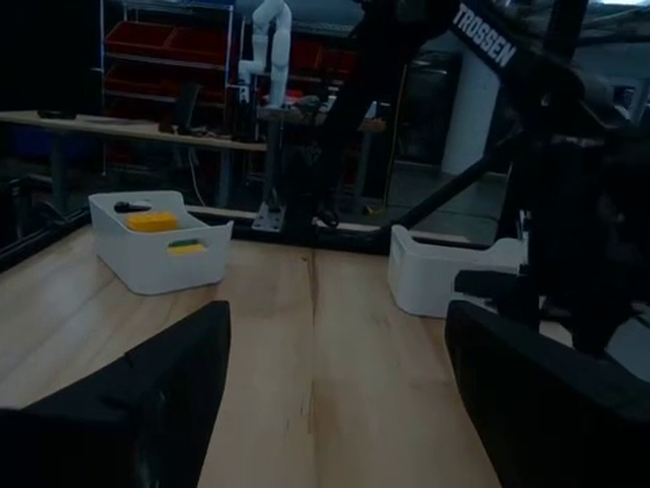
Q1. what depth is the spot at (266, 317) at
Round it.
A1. around 20 in

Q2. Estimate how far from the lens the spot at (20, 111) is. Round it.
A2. around 110 in

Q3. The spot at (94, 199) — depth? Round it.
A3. around 23 in

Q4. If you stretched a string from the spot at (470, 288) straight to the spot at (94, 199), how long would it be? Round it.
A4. around 20 in

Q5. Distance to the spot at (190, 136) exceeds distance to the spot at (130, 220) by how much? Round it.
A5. around 82 in

